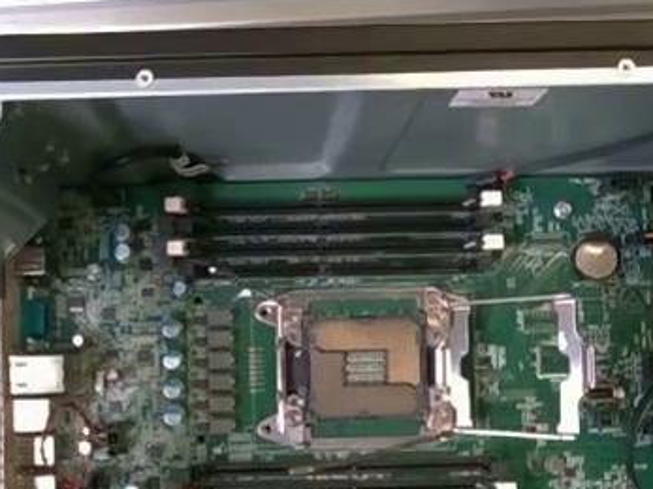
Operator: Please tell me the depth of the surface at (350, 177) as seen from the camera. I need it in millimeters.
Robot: 364 millimetres
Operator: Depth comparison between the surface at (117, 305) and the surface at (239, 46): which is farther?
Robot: the surface at (117, 305)
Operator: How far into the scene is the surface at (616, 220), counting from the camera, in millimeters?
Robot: 377 millimetres
